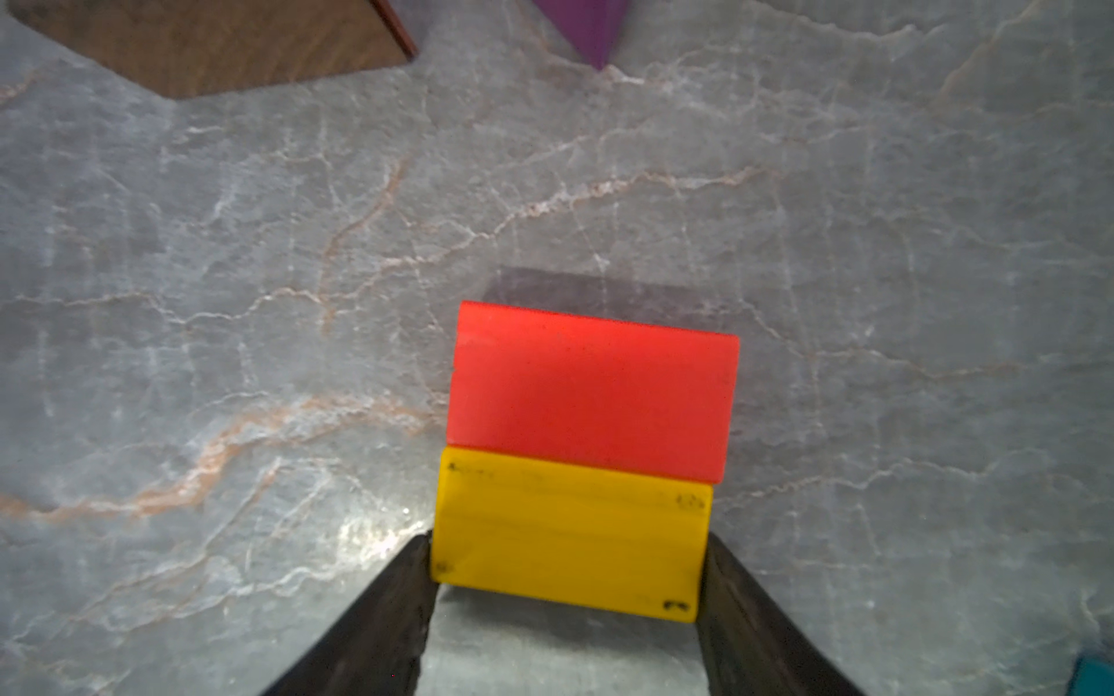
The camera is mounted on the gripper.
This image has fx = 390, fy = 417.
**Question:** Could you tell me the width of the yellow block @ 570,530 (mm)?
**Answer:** I'd say 28 millimetres.

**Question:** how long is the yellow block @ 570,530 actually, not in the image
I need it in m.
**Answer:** 0.057 metres, roughly.

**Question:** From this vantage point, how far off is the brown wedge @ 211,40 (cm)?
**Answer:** About 8.4 centimetres from the camera.

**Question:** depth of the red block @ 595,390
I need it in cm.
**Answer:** 8.0 centimetres.

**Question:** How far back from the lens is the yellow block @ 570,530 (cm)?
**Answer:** 8.2 centimetres from the camera.

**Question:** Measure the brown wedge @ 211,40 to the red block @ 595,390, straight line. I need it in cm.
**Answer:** Somewhere around 10.8 centimetres.

